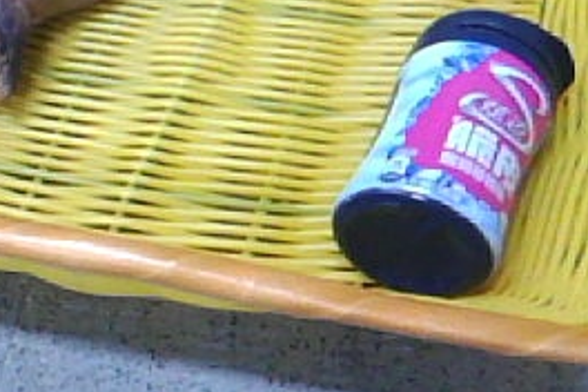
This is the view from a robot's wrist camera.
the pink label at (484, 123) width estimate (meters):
0.034
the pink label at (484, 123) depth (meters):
0.310
